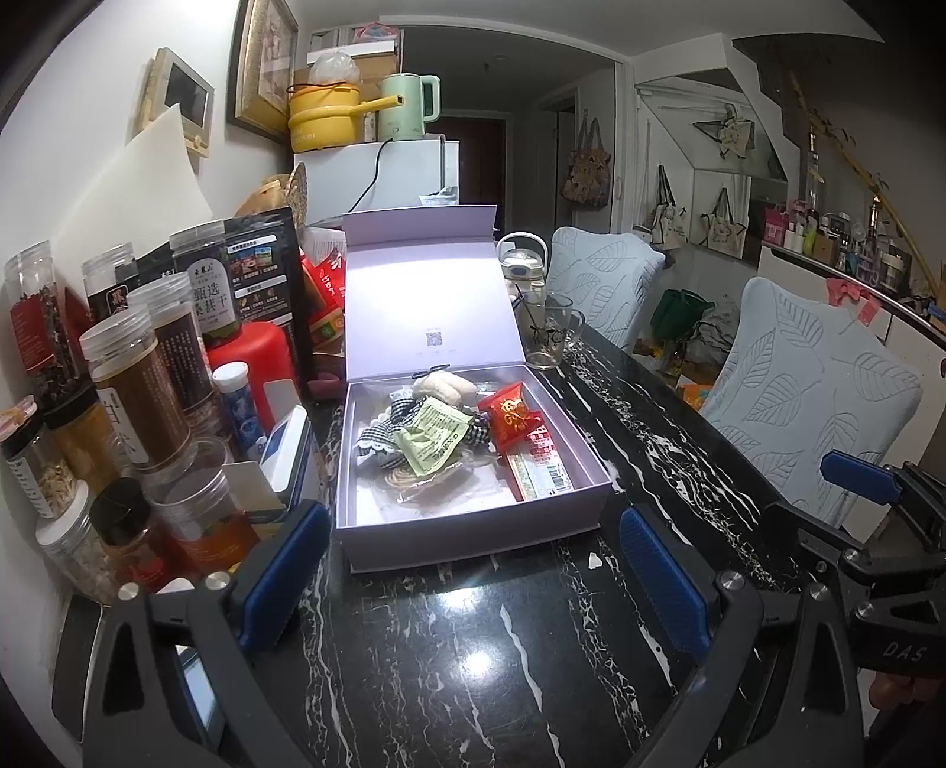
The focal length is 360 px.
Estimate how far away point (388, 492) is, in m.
0.340
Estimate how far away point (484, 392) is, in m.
0.428
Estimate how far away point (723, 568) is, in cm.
24.7
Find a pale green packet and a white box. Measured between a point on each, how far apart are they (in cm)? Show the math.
Pale green packet: at (428, 438), depth ~ 33.3 cm
White box: at (425, 289), depth ~ 47.3 cm
Gap across the image ~ 18.7 cm
Depth gap = 47.3 - 33.3 = 14.0 cm
Straight-line distance = sqrt(gap across the image**2 + depth gap**2) = sqrt(18.7**2 + 14.0**2) = 23.4 cm
